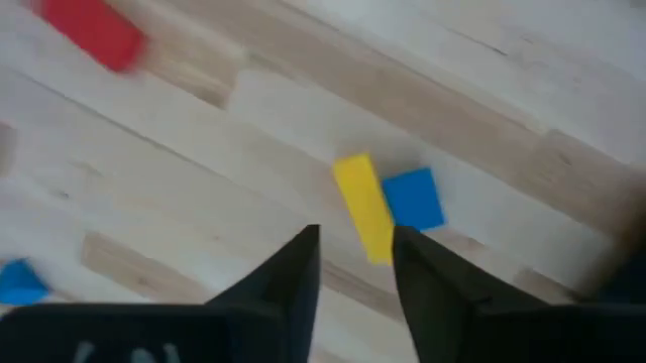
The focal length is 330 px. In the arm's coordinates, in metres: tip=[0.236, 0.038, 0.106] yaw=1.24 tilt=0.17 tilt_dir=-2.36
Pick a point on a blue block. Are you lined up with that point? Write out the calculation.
Blue block: at (409, 188)
Spot straight below the gripper: (367, 166)
Offset right in the picture: about 0.028 m
Offset up in the picture: about -0.013 m
Picture right, in the arm's axes = (cos(yaw), sin(yaw)) = (cos(1.24), sin(1.24)) = (0.325, 0.946)
Picture up, in the arm's axes = (-sin(yaw), cos(yaw)) = (-0.946, 0.325)
Move = offset right * picture right + offset up * picture up = 0.028 * (0.325, 0.946) + (-0.013) * (-0.946, 0.325) = (0.021, 0.022) m
Target = tip + move = (0.236, 0.038) + (0.021, 0.022) = (0.257, 0.060) m
Length of the move = sqrt(0.021^2 + 0.022^2) = 0.030 m
Lined up (within 0.02 m)? 0.030 >= 0.02, so no
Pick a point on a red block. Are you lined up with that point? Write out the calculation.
Red block: at (99, 30)
Spot straight below the gripper: (367, 166)
Offset right in the picture: about -0.174 m
Offset up in the picture: about 0.085 m
Picture right, in the arm's axes = (cos(yaw), sin(yaw)) = (cos(1.24), sin(1.24)) = (0.325, 0.946)
Picture up, in the arm's axes = (-sin(yaw), cos(yaw)) = (-0.946, 0.325)
Move = offset right * picture right + offset up * picture up = -0.174 * (0.325, 0.946) + 0.085 * (-0.946, 0.325) = (-0.137, -0.137) m
Target = tip + move = (0.236, 0.038) + (-0.137, -0.137) = (0.099, -0.099) m
Length of the move = sqrt((-0.137)^2 + (-0.137)^2) = 0.194 m
Lined up (within 0.02 m)? 0.194 >= 0.02, so no
